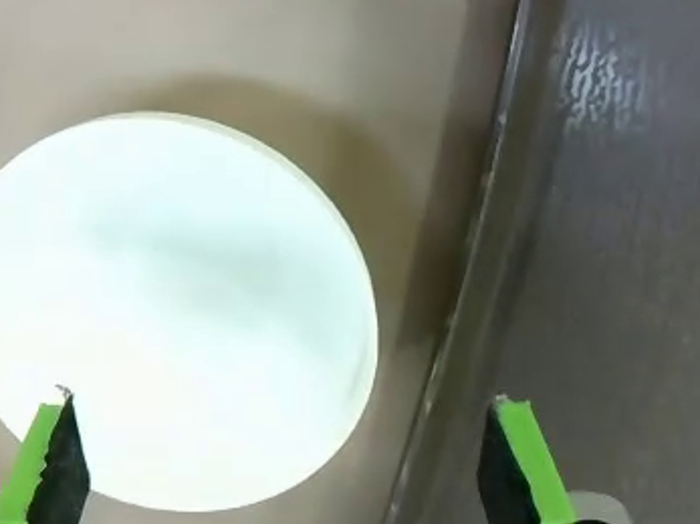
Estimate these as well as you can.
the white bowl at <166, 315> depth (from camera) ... 17.3 centimetres.
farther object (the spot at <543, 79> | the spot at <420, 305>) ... The spot at <420, 305>.
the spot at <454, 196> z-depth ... 20.9 centimetres.
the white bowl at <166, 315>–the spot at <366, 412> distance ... 9.0 centimetres.
